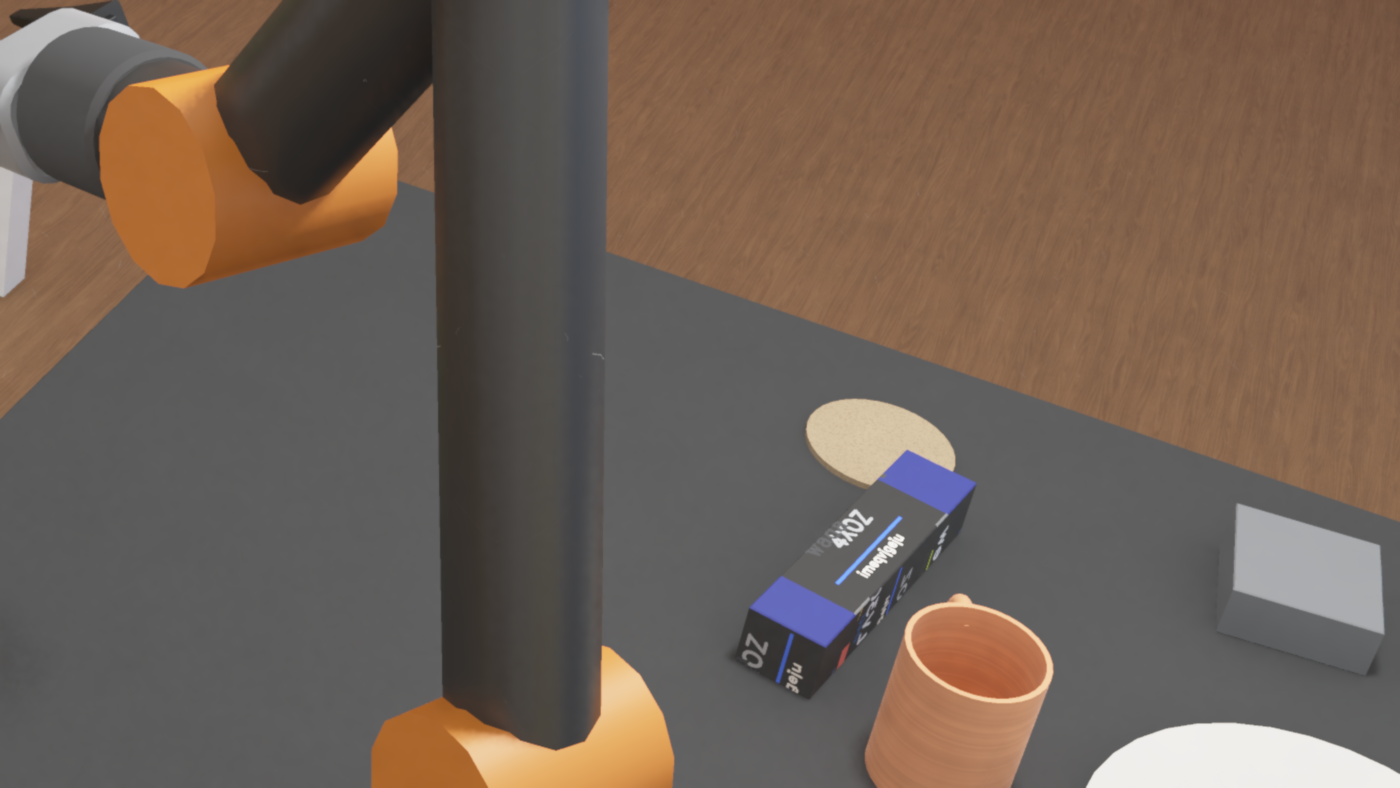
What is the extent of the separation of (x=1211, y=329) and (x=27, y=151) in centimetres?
266.7

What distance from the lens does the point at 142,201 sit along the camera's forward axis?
1.091 meters

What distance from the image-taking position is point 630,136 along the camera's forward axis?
3745 millimetres

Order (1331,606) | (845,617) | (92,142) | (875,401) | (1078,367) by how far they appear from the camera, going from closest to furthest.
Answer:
(92,142)
(845,617)
(1331,606)
(875,401)
(1078,367)

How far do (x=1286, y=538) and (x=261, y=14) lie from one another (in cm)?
256.8

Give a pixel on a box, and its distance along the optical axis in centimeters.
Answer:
(1300,589), 149.7 centimeters

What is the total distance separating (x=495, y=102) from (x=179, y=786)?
1.428ft

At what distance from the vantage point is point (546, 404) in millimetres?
991

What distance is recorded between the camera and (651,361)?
1611 millimetres

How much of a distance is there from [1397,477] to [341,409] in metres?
2.233

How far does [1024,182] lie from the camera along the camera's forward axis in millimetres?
3894

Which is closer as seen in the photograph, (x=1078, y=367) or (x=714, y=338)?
(x=714, y=338)

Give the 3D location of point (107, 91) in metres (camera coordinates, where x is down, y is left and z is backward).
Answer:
(-0.133, 0.261, -1.134)

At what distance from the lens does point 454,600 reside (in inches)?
40.69

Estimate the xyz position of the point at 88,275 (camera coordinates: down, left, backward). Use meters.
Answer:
(-0.145, 0.748, -3.147)

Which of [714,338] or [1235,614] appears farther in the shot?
[714,338]

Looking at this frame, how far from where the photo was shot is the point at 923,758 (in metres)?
1.295

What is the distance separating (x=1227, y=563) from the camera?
1528 mm
